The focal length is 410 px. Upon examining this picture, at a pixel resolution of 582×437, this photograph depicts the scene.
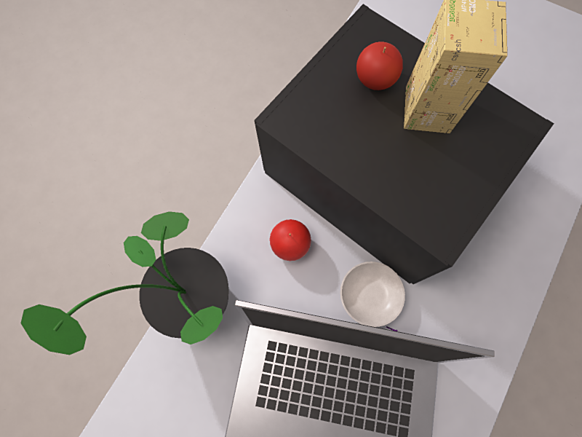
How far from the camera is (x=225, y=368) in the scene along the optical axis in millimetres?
737

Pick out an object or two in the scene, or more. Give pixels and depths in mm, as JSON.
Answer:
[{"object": "box", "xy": [455, 63], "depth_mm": 486}, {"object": "bowl", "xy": [372, 293], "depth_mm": 767}, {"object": "laptop", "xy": [335, 377], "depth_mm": 718}]

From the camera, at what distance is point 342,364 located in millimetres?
724

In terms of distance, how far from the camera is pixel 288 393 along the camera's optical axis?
0.712 metres

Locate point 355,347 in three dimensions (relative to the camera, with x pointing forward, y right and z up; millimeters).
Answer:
(732, 115, -231)

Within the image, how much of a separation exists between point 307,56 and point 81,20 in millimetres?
1172

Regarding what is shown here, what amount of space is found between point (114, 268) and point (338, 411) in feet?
4.326

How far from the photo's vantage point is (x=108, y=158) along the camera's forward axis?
1.867 m

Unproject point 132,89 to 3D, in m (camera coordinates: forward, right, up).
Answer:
(1.966, -0.761, 0.618)

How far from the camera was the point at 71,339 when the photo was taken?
37.1cm

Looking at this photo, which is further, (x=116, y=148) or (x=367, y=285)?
(x=116, y=148)

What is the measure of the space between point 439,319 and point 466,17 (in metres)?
0.509

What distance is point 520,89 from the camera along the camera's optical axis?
88.9 cm

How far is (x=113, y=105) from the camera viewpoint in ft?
6.374

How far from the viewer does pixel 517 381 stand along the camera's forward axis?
1.579 meters

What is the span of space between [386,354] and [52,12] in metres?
2.348

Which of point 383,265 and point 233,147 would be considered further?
point 233,147

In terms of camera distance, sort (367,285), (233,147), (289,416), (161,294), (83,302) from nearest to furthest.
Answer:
(83,302)
(161,294)
(289,416)
(367,285)
(233,147)
